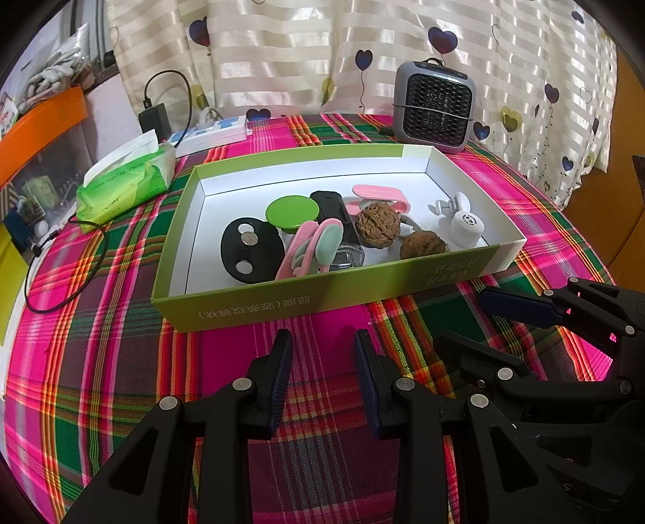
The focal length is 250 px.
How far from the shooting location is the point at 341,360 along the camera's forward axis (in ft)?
0.399

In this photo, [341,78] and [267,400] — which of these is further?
[341,78]

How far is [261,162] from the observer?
20.4 centimetres

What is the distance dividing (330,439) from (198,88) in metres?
0.504

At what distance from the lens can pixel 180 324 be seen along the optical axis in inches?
4.72

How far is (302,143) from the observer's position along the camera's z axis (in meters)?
0.305

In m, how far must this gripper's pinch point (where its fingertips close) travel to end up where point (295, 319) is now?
0.018

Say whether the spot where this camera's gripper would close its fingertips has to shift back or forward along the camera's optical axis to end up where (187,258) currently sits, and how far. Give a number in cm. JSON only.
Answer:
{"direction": "forward", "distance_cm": 2.6}

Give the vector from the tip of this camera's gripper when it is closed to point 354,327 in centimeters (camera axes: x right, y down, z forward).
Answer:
(1.8, -0.5, 0.3)

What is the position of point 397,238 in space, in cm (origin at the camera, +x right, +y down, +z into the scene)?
(5.5, -2.5, 17.4)

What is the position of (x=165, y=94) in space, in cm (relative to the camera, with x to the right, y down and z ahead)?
(-28.2, -32.0, 28.9)

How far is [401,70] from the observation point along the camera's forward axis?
237mm

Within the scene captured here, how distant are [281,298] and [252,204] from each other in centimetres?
11.9

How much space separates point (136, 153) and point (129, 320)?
0.206 meters

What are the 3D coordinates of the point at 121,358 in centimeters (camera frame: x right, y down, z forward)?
(-12.9, 5.5, 11.3)

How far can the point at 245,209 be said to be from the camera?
0.199 m

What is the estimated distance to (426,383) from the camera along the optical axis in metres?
0.112

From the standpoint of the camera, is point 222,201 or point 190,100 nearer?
point 222,201

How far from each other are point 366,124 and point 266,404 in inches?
17.69

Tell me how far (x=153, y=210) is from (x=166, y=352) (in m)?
0.170

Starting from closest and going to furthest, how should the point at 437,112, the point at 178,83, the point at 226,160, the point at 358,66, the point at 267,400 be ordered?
the point at 267,400 < the point at 226,160 < the point at 437,112 < the point at 178,83 < the point at 358,66

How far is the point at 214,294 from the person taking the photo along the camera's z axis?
4.15 inches

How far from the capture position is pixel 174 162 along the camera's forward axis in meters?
0.243

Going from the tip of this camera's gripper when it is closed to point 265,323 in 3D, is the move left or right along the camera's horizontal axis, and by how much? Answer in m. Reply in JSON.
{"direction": "left", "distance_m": 0.032}

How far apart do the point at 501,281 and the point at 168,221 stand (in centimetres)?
28.9

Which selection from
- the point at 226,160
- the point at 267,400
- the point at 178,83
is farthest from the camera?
the point at 178,83

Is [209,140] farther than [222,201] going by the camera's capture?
Yes
